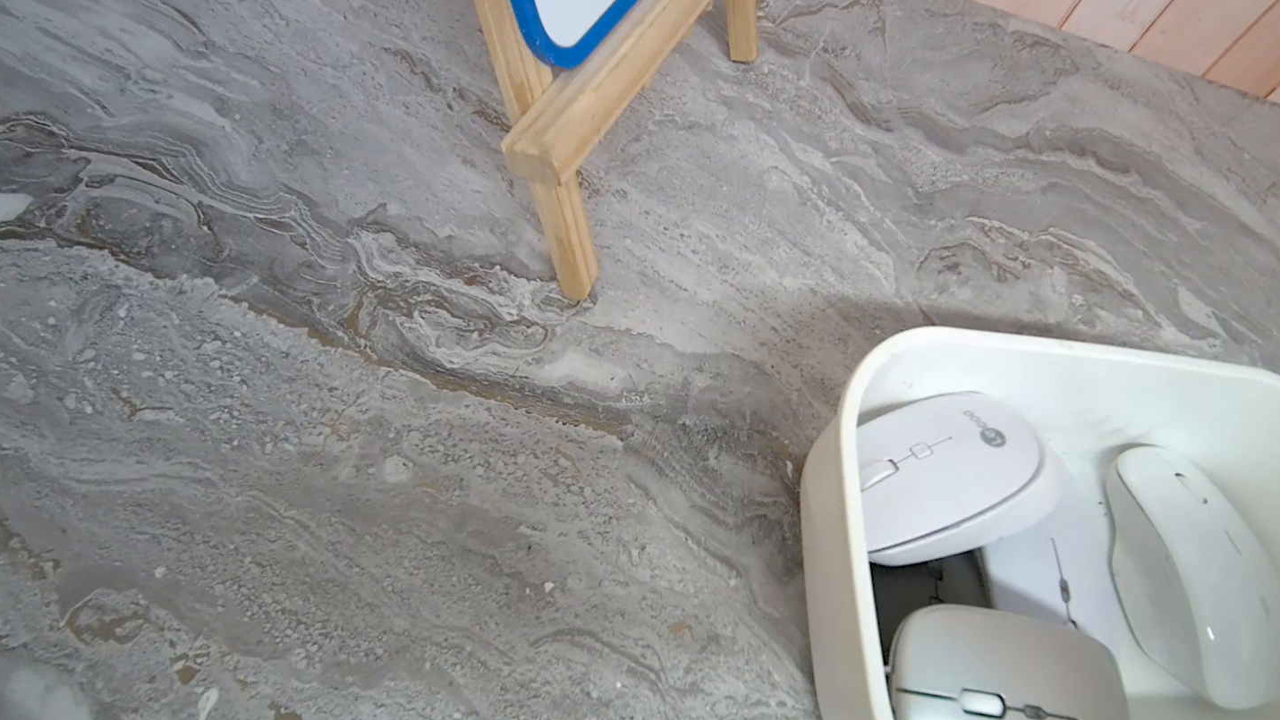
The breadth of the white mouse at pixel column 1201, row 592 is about 6.3 cm.
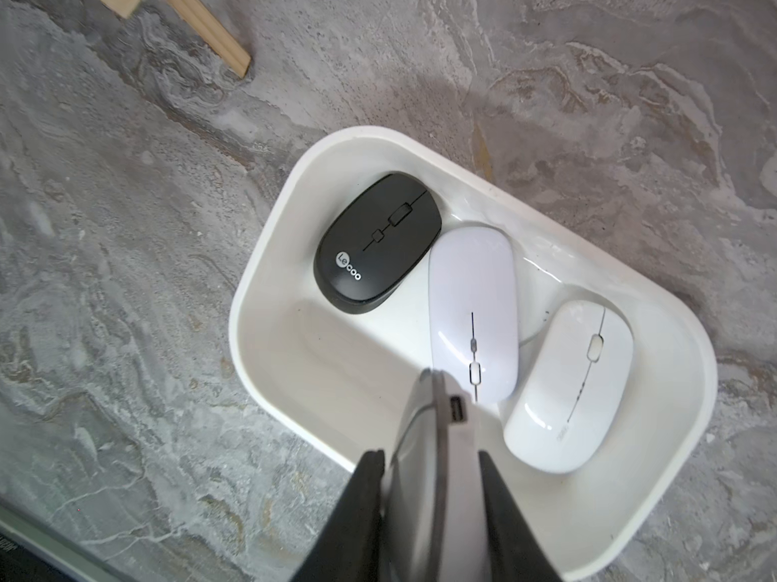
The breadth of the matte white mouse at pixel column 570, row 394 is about 5.6 cm.
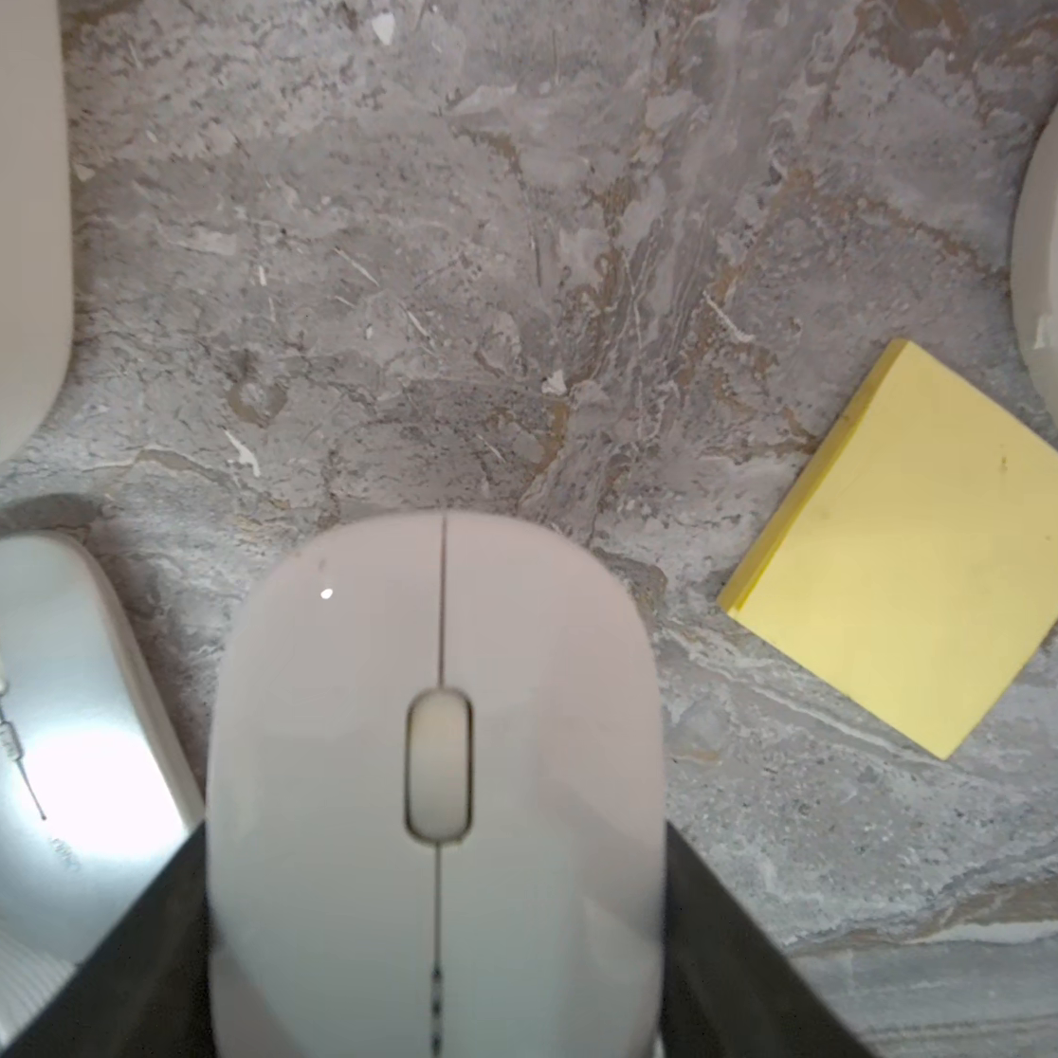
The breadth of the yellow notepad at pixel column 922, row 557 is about 7.8 cm.
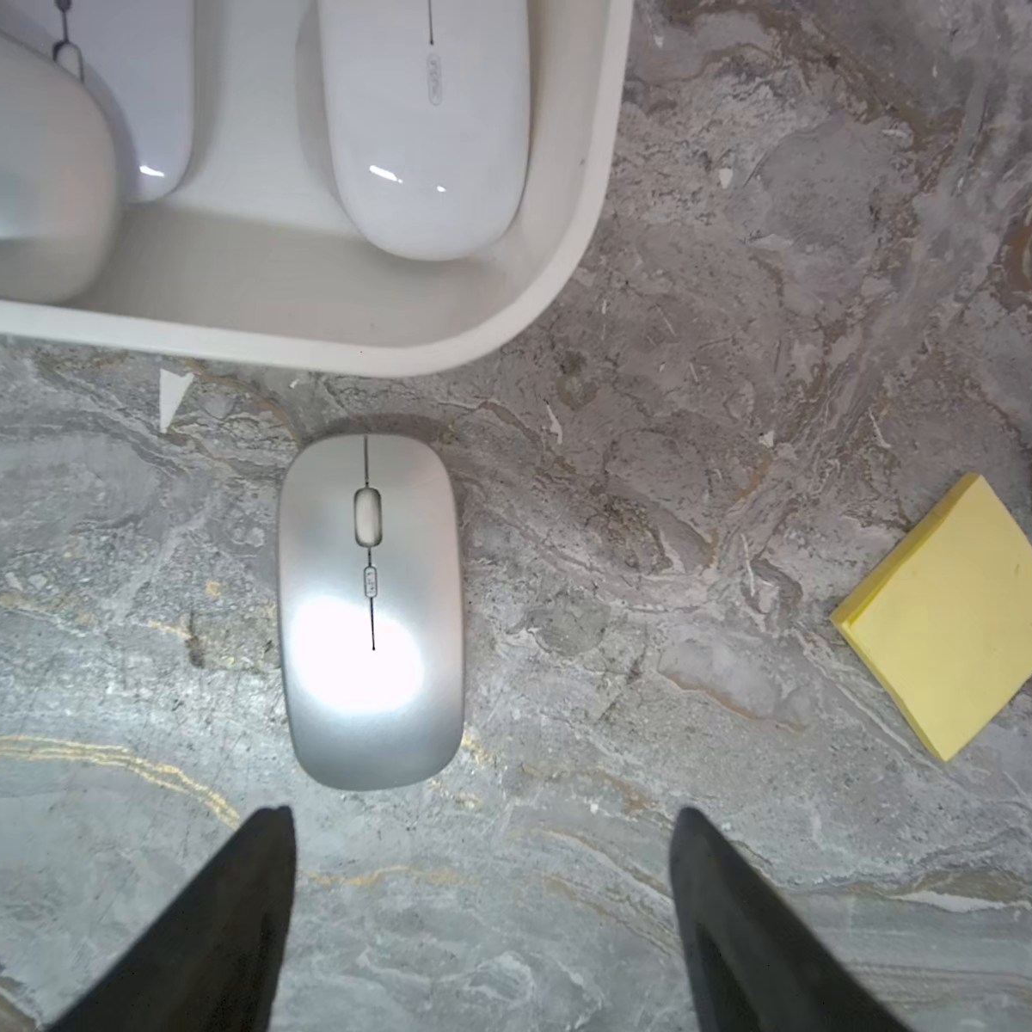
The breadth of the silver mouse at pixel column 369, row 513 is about 5.4 cm.
